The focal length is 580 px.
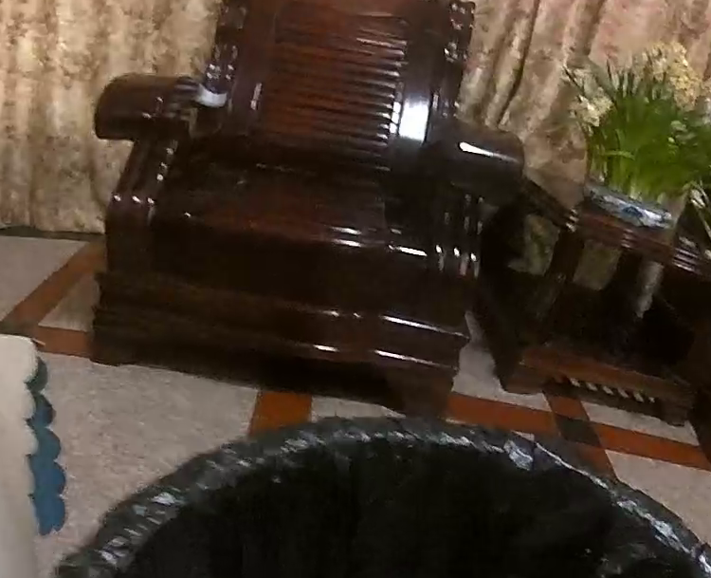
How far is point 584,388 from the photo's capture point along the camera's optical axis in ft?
4.997

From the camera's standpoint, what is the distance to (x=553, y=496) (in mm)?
284

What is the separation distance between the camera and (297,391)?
4.035 ft

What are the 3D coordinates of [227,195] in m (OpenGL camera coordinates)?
(-0.280, 0.218, -1.275)

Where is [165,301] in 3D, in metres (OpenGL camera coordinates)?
(-0.386, -0.014, -1.151)

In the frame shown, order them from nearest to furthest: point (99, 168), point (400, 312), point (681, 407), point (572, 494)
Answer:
point (572, 494), point (400, 312), point (681, 407), point (99, 168)

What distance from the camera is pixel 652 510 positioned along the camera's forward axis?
27.0 cm

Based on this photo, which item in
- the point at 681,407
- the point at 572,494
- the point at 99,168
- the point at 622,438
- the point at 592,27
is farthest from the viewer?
the point at 99,168

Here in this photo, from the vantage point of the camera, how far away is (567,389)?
4.889 ft

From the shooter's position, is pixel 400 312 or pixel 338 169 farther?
pixel 338 169

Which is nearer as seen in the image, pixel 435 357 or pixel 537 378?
pixel 435 357

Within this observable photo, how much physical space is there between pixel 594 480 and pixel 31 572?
0.299 m

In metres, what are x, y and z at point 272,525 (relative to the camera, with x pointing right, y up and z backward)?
(-0.040, -0.112, -0.260)

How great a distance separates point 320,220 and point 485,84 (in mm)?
848

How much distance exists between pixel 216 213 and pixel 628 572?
40.45 inches

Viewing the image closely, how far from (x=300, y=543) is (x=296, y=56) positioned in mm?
1513

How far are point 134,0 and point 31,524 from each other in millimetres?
1849

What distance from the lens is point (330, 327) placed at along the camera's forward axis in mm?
1159

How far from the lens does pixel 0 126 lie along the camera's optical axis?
1739 millimetres

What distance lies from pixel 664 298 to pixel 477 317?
27.92 inches

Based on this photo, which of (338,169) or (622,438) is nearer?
(622,438)

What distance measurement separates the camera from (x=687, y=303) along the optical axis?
1.659 meters

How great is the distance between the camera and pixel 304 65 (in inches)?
61.31
